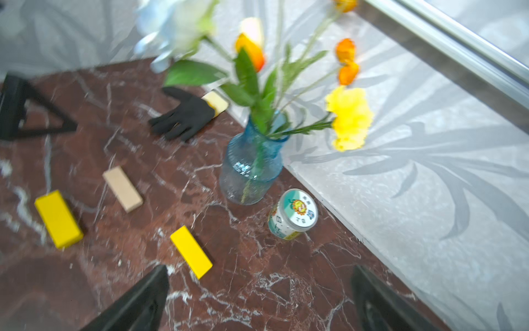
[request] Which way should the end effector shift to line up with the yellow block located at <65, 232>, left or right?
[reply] My answer: left.
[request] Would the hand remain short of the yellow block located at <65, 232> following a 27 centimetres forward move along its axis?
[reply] No.
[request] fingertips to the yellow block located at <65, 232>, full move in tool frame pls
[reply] It's 31.5 centimetres to the left, 13.5 centimetres down and 15.7 centimetres forward in the gripper's frame.
